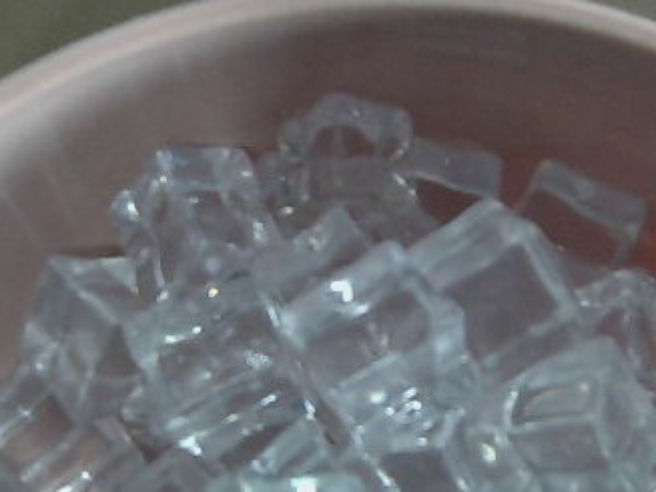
Tell me how far into the scene point (207, 179) sits, measured from the camera. Answer: 16.3 cm.
Of point (5, 454) and point (458, 420), which has the smaller depth? Answer: Point (458, 420).
I'd like the distance from the camera to point (364, 480). Answer: 14.6 cm.
Depth estimate for point (416, 352), please. Answer: 14.4 cm.
Give the depth of point (526, 268) relative to the camera. Answer: 14.7 cm.
Depth reading at point (55, 195)? Answer: 15.2 cm.
